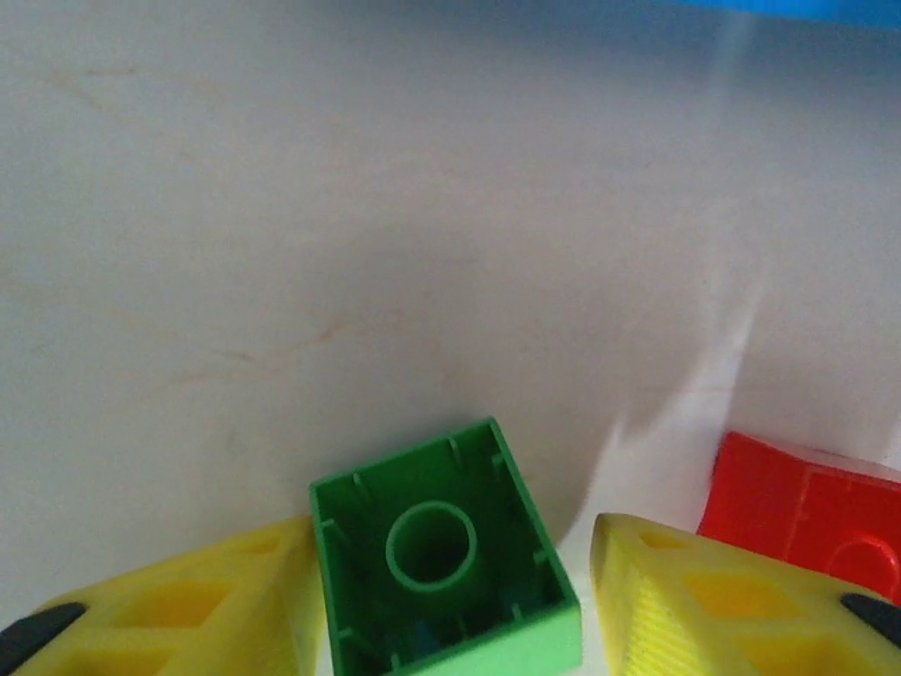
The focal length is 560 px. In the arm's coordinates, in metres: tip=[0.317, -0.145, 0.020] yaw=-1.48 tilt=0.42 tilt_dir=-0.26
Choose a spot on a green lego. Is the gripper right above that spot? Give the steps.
Green lego: pixel (439, 564)
Going straight down, the gripper lands at: (460, 543)
Error right in the image ≈ -0.004 m
Error up in the image ≈ -0.001 m
Image right, in the arm's axes = (cos(yaw), sin(yaw)) = (cos(-1.48), sin(-1.48)) = (0.091, -0.996)
Image up, in the arm's axes = (-sin(yaw), cos(yaw)) = (0.996, 0.091)
Move = error right * image right + error up * image up = -0.004 * (0.091, -0.996) + (-0.001) * (0.996, 0.091) = (-0.001, 0.004) m
Target = tip + move = (0.317, -0.145) + (-0.001, 0.004) = (0.316, -0.141) m
Distance to move = sqrt((-0.001)^2 + 0.004^2) = 0.004 m
Lined up (within 0.02 m)? 0.004 < 0.02, so yes
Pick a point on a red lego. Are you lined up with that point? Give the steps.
Red lego: pixel (803, 499)
Going straight down, the gripper lands at: (460, 543)
Error right in the image ≈ 0.050 m
Error up in the image ≈ 0.010 m
Image right, in the arm's axes = (cos(yaw), sin(yaw)) = (cos(-1.48), sin(-1.48)) = (0.091, -0.996)
Image up, in the arm's axes = (-sin(yaw), cos(yaw)) = (0.996, 0.091)
Move = error right * image right + error up * image up = 0.050 * (0.091, -0.996) + 0.010 * (0.996, 0.091) = (0.015, -0.049) m
Target = tip + move = (0.317, -0.145) + (0.015, -0.049) = (0.332, -0.194) m
Distance to move = sqrt(0.015^2 + (-0.049)^2) = 0.051 m
Lined up (within 0.02 m)? 0.051 >= 0.02, so no
